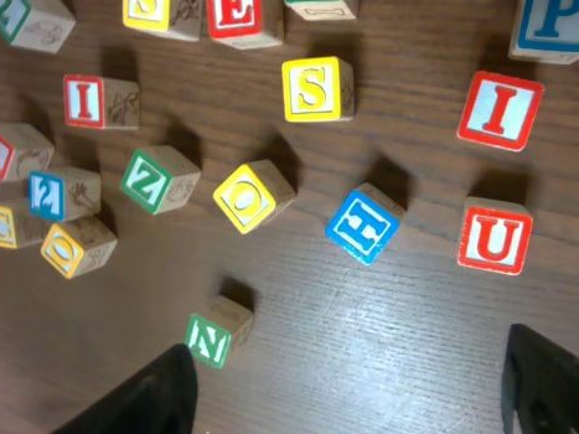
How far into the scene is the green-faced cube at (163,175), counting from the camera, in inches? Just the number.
9.3
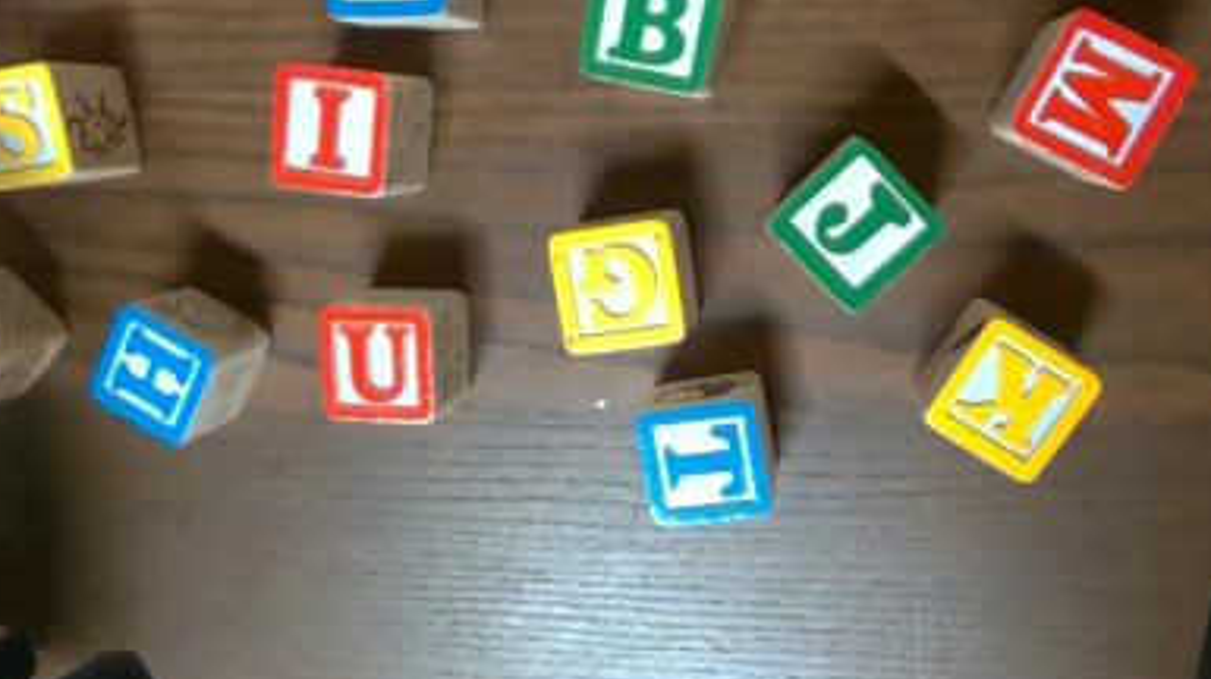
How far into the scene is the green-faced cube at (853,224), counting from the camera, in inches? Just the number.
9.3
